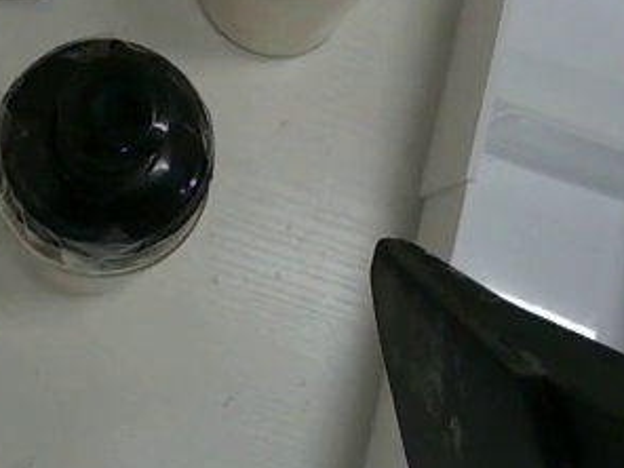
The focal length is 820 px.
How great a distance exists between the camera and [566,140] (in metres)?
0.33

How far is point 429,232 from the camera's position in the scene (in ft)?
1.07

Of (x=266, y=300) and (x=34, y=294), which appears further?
(x=266, y=300)

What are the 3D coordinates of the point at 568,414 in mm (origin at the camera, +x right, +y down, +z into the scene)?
(22, 16, 79)

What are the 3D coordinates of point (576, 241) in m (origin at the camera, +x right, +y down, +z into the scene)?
(0.107, 0.002, 0.359)

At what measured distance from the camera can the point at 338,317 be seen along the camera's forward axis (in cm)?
32.7

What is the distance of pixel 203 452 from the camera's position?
304 mm

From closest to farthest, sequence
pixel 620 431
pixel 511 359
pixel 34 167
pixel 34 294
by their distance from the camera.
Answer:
pixel 620 431 < pixel 511 359 < pixel 34 167 < pixel 34 294

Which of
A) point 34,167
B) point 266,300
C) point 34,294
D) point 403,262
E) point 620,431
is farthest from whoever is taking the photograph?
point 266,300

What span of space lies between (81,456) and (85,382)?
26mm

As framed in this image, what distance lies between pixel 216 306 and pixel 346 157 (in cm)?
8.1

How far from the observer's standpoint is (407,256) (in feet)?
0.44

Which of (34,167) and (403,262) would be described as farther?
(34,167)

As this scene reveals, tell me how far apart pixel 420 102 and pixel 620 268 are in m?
0.11

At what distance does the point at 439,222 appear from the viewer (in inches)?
12.64

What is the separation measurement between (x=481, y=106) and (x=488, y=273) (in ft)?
0.23

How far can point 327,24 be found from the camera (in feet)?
1.02

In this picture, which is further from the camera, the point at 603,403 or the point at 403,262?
the point at 403,262

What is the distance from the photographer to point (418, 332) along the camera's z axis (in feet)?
0.41

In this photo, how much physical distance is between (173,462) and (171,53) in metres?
0.16

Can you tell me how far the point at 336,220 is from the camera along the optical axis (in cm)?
33.2

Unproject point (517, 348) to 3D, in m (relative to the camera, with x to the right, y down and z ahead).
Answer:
(0.022, 0.012, 0.096)
